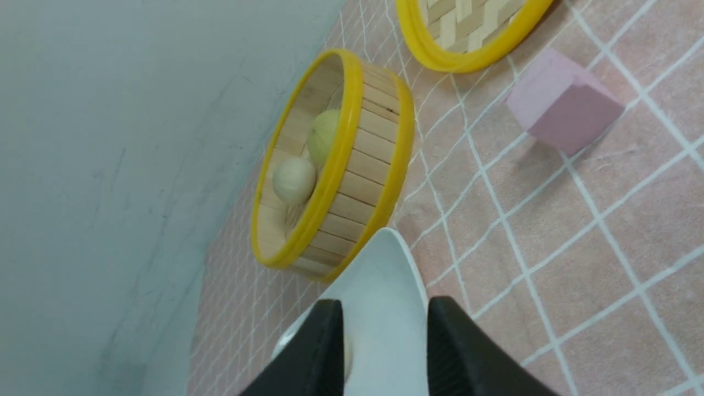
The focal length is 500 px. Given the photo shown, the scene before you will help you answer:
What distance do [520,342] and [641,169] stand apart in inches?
4.02

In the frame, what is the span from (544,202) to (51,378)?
4.926 ft

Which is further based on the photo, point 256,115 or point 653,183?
point 256,115

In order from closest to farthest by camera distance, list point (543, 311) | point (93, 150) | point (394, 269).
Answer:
1. point (543, 311)
2. point (394, 269)
3. point (93, 150)

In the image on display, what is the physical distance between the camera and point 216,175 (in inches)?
38.68

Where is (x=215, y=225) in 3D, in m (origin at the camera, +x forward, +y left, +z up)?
(1.074, 0.317, -0.039)

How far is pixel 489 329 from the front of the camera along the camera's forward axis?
0.279 m

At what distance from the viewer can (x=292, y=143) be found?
1.933ft

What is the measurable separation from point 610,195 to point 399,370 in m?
0.177

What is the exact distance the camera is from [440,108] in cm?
39.3

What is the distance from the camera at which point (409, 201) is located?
38.9 cm

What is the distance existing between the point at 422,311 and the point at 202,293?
0.803 m

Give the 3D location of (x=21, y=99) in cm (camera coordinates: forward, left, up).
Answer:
(82.9, 56.5, 17.8)

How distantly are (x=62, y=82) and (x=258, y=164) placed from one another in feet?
1.114

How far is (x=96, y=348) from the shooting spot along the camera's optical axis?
1303 millimetres

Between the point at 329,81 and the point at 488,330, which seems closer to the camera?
the point at 488,330

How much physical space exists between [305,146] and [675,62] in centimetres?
41.9

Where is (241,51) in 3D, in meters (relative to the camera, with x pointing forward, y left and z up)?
(0.805, 0.194, 0.250)

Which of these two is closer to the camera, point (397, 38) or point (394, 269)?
point (394, 269)

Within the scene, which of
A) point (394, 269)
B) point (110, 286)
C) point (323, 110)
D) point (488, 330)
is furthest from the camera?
point (110, 286)

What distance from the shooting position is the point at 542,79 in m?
0.246

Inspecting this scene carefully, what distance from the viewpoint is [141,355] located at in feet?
4.417

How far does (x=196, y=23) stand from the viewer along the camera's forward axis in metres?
0.769
